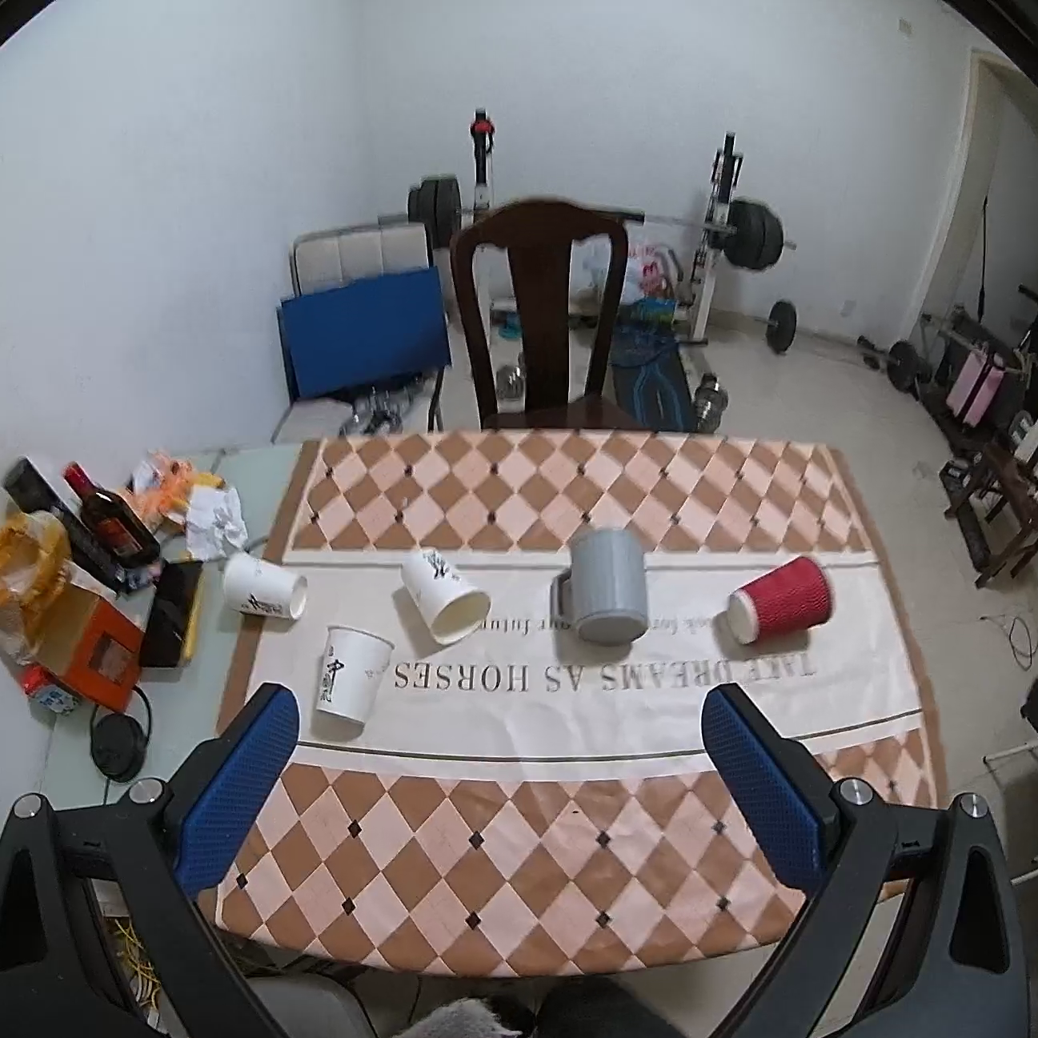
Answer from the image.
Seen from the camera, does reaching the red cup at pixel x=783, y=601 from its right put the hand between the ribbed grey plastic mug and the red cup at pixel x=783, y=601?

no

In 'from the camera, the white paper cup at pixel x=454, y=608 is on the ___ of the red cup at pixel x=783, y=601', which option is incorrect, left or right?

right

